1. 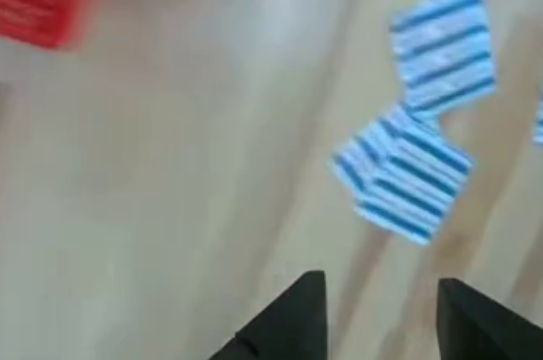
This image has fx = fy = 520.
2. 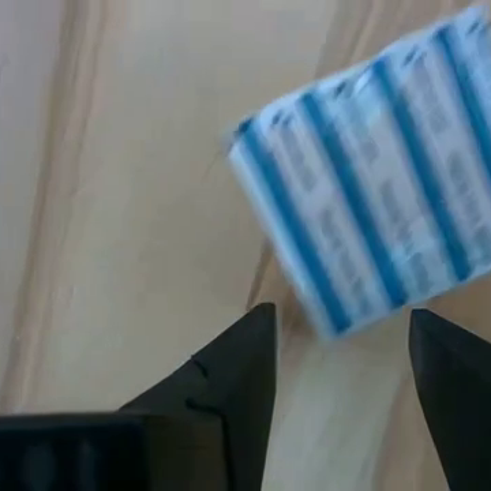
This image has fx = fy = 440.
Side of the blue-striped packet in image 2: right.
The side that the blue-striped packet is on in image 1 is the right.
